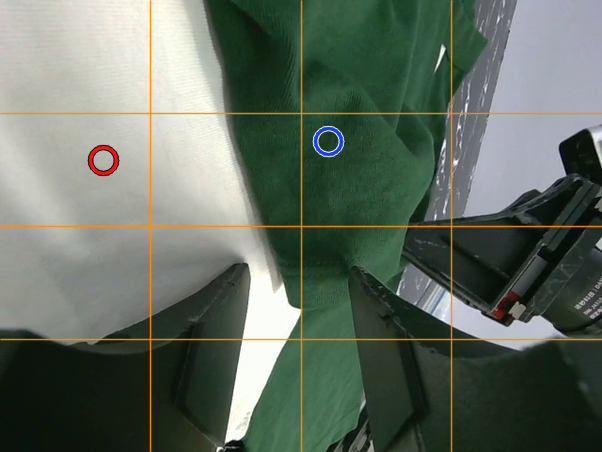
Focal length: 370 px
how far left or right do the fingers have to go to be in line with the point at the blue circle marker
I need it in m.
right: 0.01 metres
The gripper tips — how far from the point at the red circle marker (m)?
around 0.08 metres
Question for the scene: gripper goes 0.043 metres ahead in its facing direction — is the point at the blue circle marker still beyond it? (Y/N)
N
